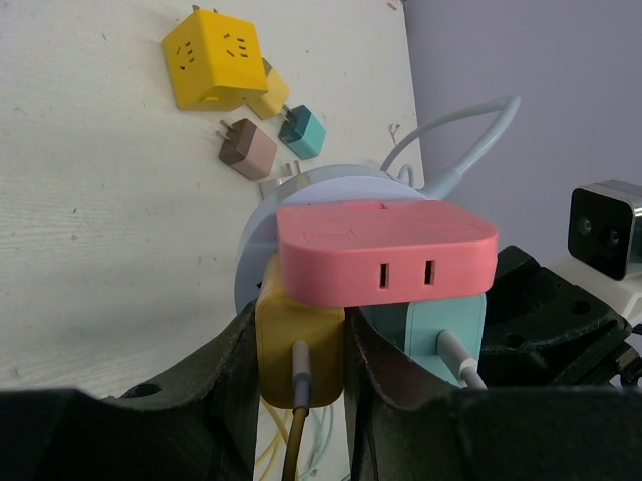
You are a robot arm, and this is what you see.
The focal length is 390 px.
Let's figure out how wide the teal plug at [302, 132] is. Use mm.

Approx. 51 mm

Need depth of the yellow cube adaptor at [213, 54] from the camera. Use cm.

Approx. 29.7 cm

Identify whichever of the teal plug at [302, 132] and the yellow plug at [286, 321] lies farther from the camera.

The teal plug

